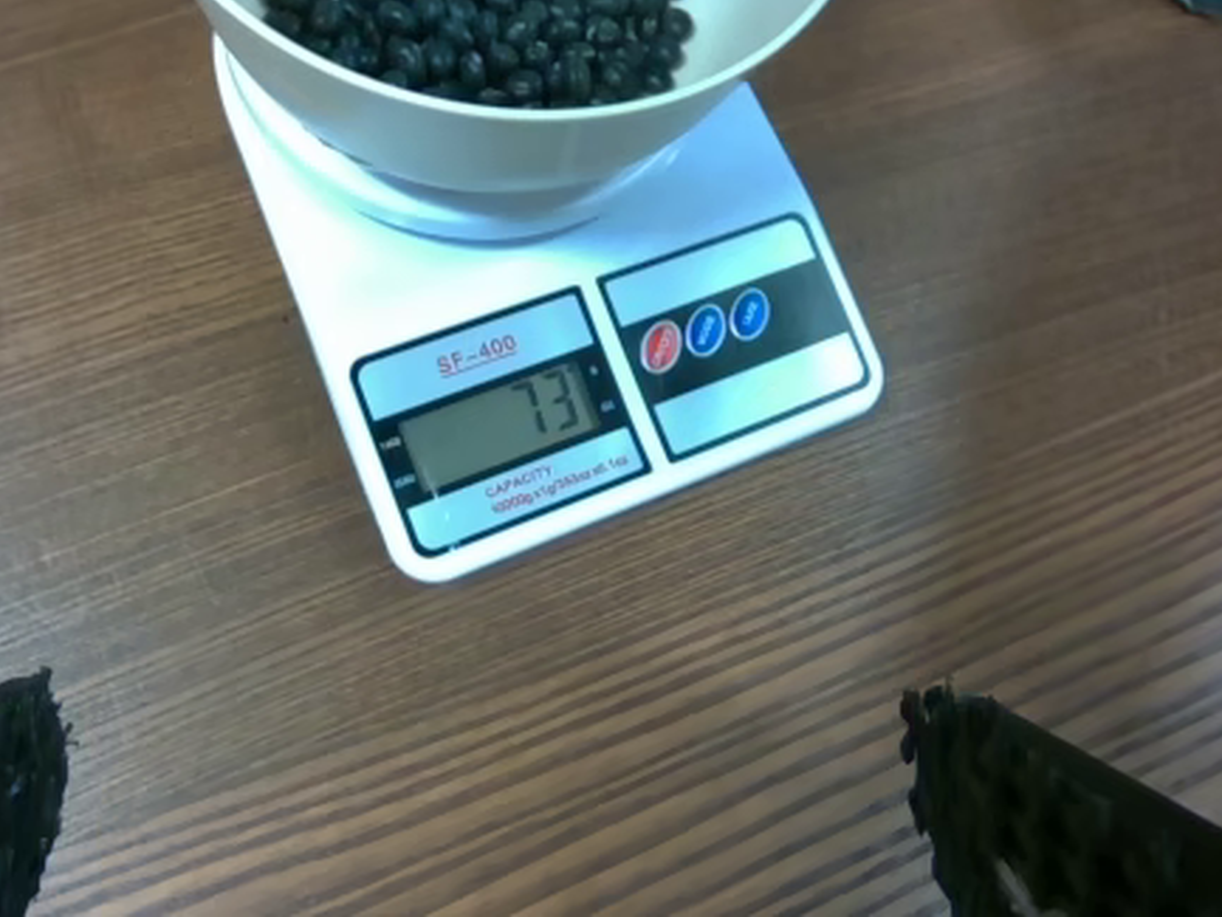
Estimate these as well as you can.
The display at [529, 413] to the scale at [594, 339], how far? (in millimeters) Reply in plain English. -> The distance separating the display at [529, 413] and the scale at [594, 339] is roughly 28 millimeters.
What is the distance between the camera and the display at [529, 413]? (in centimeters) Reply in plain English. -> The estimated depth of the display at [529, 413] from the camera is 24.8 centimeters.
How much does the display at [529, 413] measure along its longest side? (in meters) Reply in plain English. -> The overall length of the display at [529, 413] works out to 0.051 meters.
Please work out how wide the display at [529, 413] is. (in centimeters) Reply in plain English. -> Measured across, the display at [529, 413] comes to 2.0 centimeters.
